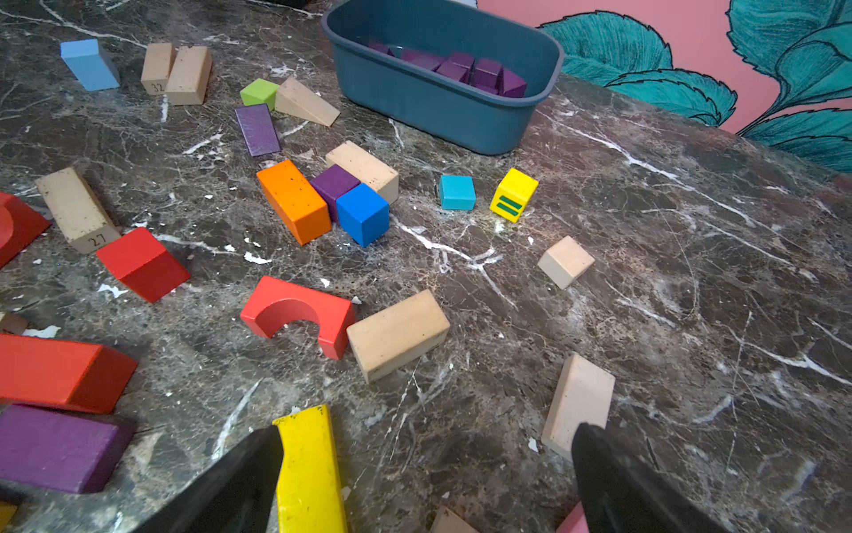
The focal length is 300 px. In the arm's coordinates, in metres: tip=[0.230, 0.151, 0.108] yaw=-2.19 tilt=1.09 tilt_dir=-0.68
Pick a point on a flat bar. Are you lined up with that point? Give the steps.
Flat bar: at (258, 129)
Going straight down, the gripper lands at: (403, 471)
Error right in the image ≈ -0.152 m
Error up in the image ≈ 0.255 m
Image right, in the arm's axes = (cos(yaw), sin(yaw)) = (cos(-2.19), sin(-2.19)) = (-0.580, -0.814)
Image up, in the arm's axes = (-sin(yaw), cos(yaw)) = (0.814, -0.580)
Move = error right × image right + error up × image up = -0.152 × (-0.580, -0.814) + 0.255 × (0.814, -0.580) = (0.296, -0.024) m
Target = tip + move = (0.230, 0.151) + (0.296, -0.024) = (0.526, 0.127) m
Distance to move = √(0.296² + (-0.024)²) = 0.297 m
Lined up (within 0.02 m)? 0.297 ≥ 0.02, so no
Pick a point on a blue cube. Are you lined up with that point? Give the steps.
Blue cube: at (363, 214)
Going straight down, the gripper lands at: (403, 471)
Error right in the image ≈ -0.039 m
Error up in the image ≈ 0.154 m
Image right, in the arm's axes = (cos(yaw), sin(yaw)) = (cos(-2.19), sin(-2.19)) = (-0.580, -0.814)
Image up, in the arm's axes = (-sin(yaw), cos(yaw)) = (0.814, -0.580)
Move = error right × image right + error up × image up = -0.039 × (-0.580, -0.814) + 0.154 × (0.814, -0.580) = (0.148, -0.058) m
Target = tip + move = (0.230, 0.151) + (0.148, -0.058) = (0.378, 0.093) m
Distance to move = √(0.148² + (-0.058)²) = 0.159 m
Lined up (within 0.02 m)? 0.159 ≥ 0.02, so no
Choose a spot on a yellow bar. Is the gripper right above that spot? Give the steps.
Yellow bar: at (309, 471)
Going straight down, the gripper lands at: (403, 471)
Error right in the image ≈ -0.050 m
Error up in the image ≈ -0.002 m
Image right, in the arm's axes = (cos(yaw), sin(yaw)) = (cos(-2.19), sin(-2.19)) = (-0.580, -0.814)
Image up, in the arm's axes = (-sin(yaw), cos(yaw)) = (0.814, -0.580)
Move = error right × image right + error up × image up = -0.050 × (-0.580, -0.814) + (-0.002) × (0.814, -0.580) = (0.027, 0.042) m
Target = tip + move = (0.230, 0.151) + (0.027, 0.042) = (0.257, 0.193) m
Distance to move = √(0.027² + 0.042²) = 0.050 m
Lined up (within 0.02 m)? 0.050 ≥ 0.02, so no
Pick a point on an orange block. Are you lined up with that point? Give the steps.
Orange block: at (293, 200)
Going straight down, the gripper lands at: (403, 471)
Error right in the image ≈ -0.094 m
Error up in the image ≈ 0.161 m
Image right, in the arm's axes = (cos(yaw), sin(yaw)) = (cos(-2.19), sin(-2.19)) = (-0.580, -0.814)
Image up, in the arm's axes = (-sin(yaw), cos(yaw)) = (0.814, -0.580)
Move = error right × image right + error up × image up = -0.094 × (-0.580, -0.814) + 0.161 × (0.814, -0.580) = (0.186, -0.017) m
Target = tip + move = (0.230, 0.151) + (0.186, -0.017) = (0.416, 0.134) m
Distance to move = √(0.186² + (-0.017)²) = 0.187 m
Lined up (within 0.02 m)? 0.187 ≥ 0.02, so no
